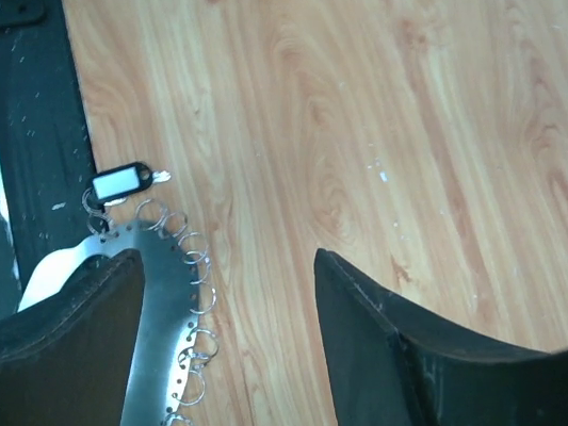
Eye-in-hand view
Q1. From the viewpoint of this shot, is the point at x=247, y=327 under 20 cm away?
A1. no

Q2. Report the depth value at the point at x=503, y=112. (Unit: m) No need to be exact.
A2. 0.40 m

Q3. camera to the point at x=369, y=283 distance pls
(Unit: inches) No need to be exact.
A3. 4 in

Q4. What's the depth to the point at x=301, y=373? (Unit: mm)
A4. 331 mm

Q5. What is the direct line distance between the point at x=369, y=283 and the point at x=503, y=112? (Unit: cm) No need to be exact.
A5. 35 cm

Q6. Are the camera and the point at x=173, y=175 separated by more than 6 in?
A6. yes

